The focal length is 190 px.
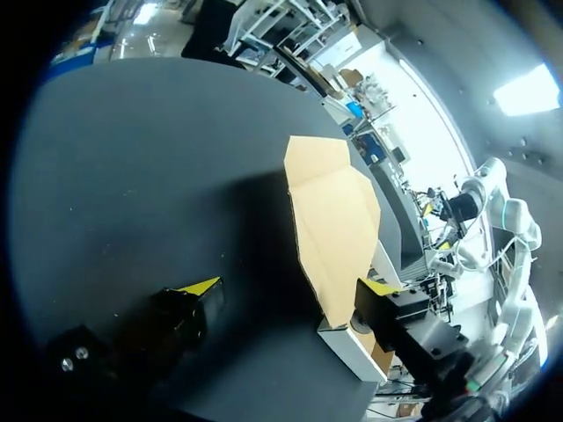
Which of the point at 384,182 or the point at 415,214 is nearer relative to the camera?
the point at 384,182

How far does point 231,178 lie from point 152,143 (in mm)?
96

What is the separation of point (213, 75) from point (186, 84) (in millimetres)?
89

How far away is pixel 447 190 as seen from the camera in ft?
10.984

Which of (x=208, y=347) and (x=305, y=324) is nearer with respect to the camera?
(x=208, y=347)

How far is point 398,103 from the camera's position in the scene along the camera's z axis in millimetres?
3312

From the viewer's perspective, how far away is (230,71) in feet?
0.990

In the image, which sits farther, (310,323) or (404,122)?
(404,122)

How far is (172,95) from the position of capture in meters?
0.171

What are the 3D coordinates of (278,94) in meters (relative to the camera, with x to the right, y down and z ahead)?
(-0.029, -0.317, 0.401)

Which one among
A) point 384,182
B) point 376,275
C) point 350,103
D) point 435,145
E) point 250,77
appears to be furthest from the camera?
point 435,145

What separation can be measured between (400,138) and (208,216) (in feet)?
15.936

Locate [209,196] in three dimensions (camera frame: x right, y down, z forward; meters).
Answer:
(-0.074, -0.020, 0.161)

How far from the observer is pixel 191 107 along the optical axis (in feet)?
0.611

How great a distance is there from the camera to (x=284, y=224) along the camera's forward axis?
0.699 ft

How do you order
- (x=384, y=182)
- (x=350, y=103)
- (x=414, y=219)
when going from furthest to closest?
(x=350, y=103)
(x=414, y=219)
(x=384, y=182)

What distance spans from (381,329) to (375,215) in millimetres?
250

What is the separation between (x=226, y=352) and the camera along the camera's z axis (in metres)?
0.107

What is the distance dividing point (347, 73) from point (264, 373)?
173.7 cm

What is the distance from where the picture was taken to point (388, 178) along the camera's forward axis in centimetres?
104.2

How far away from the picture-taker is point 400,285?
312 millimetres

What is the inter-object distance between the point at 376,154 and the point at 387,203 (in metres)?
3.661

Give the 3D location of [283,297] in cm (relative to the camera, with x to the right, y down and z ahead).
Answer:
(-0.6, 7.8, 16.8)
